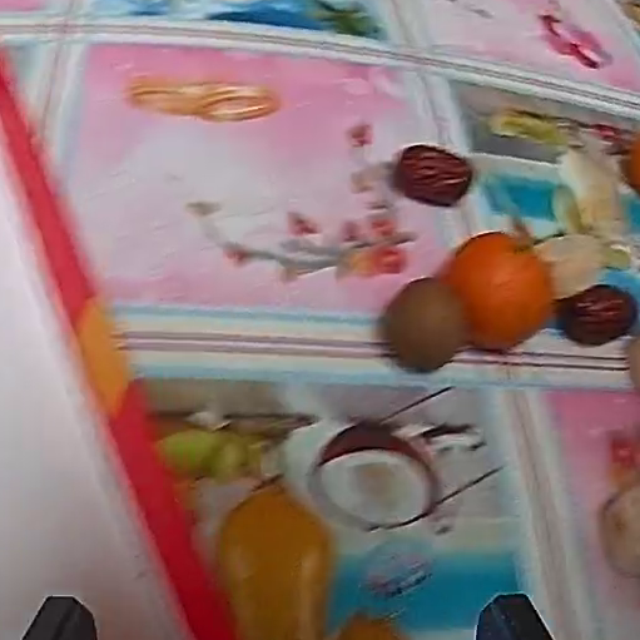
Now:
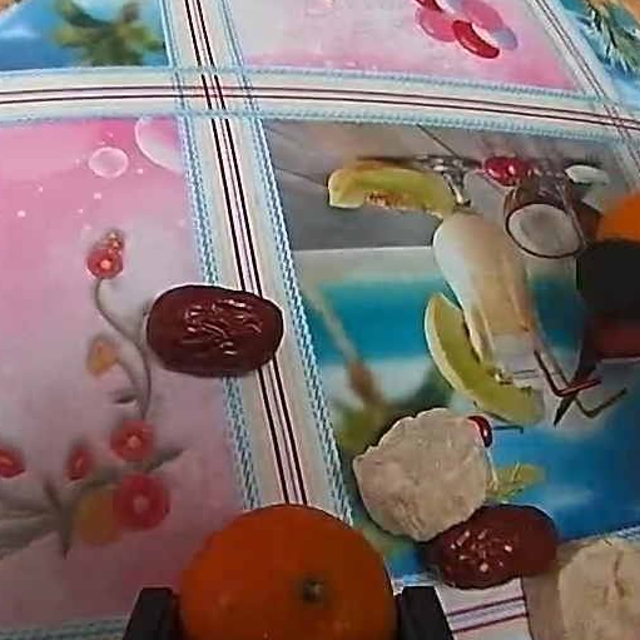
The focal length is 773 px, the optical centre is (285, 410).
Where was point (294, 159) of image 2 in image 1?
[470, 103]
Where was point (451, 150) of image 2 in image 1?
[570, 116]
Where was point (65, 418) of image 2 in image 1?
[339, 211]
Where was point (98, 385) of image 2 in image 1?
[359, 197]
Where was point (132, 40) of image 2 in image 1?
[359, 23]
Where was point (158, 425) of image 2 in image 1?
[398, 222]
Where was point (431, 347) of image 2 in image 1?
[559, 217]
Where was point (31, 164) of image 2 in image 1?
[306, 79]
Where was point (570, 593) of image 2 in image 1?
out of view
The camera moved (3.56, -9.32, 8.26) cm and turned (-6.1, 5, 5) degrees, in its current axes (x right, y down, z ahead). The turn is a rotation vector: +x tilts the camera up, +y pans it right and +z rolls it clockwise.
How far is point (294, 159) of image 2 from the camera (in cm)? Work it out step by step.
Same point in image 1: (470, 103)
Lens distortion: too large to triangulate
Depth by eye: about 19.9 cm
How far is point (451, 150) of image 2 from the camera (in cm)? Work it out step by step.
Same point in image 1: (570, 116)
Lens distortion: too large to triangulate
Depth by eye: about 21.5 cm
